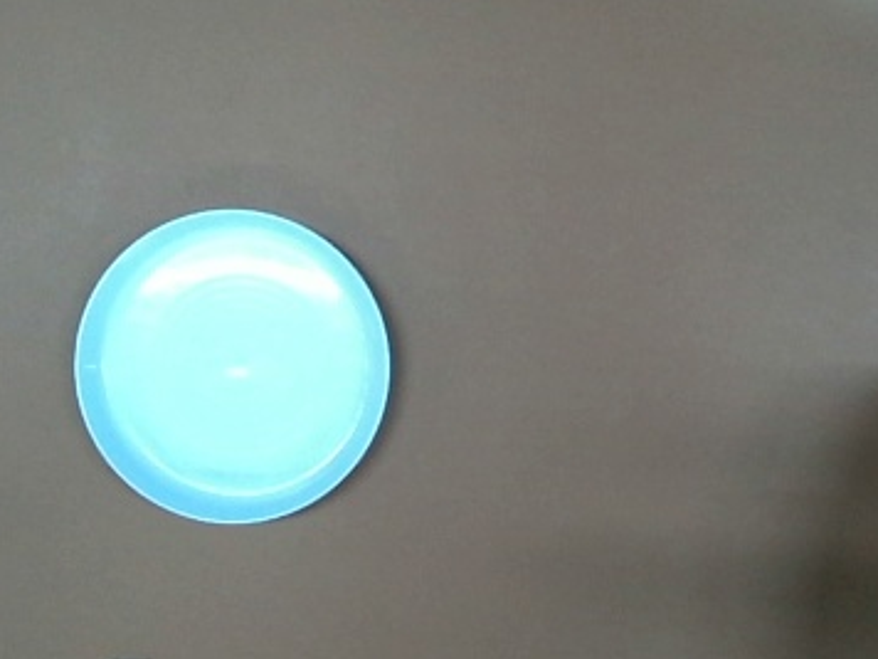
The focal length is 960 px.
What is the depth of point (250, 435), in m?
0.576
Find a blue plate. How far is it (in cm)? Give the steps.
Position in the image: (230, 349)
Edge pixels: (75, 366), (388, 366)
Apparent span = 388 - 75 = 313 px
True span: about 18.5 cm
Depth = focal length * true span / apparent span = 960 * 18.5 / 313 = 56.7 cm
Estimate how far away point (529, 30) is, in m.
0.578
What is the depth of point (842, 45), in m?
0.582
